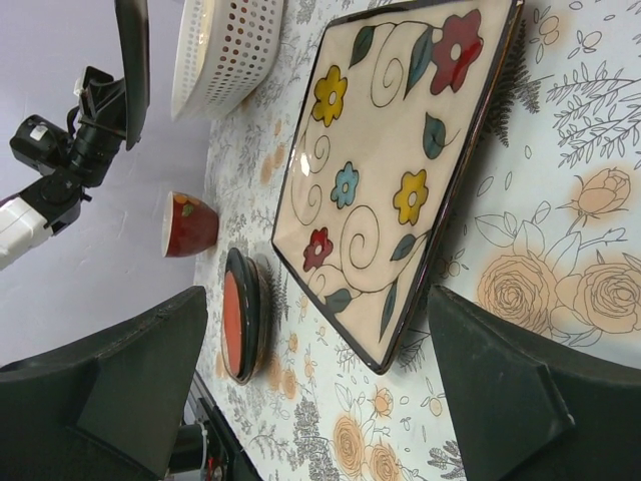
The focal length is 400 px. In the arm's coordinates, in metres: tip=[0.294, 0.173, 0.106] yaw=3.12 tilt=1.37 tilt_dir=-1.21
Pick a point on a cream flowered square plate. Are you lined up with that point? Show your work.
Cream flowered square plate: at (404, 75)
Going straight down, the gripper lands at: (484, 308)
Error right in the picture ≈ -0.028 m
Error up in the picture ≈ 0.147 m
Picture right, in the arm's axes = (cos(yaw), sin(yaw)) = (cos(3.12), sin(3.12)) = (-1.000, 0.022)
Picture up, in the arm's axes = (-sin(yaw), cos(yaw)) = (-0.022, -1.000)
Move = error right * picture right + error up * picture up = -0.028 * (-1.000, 0.022) + 0.147 * (-0.022, -1.000) = (0.025, -0.148) m
New position = tip + move = (0.294, 0.173) + (0.025, -0.148) = (0.319, 0.025) m
Distance to move = sqrt(0.025^2 + (-0.148)^2) = 0.150 m
Lined up (within 0.02 m)? 0.150 >= 0.02, so no
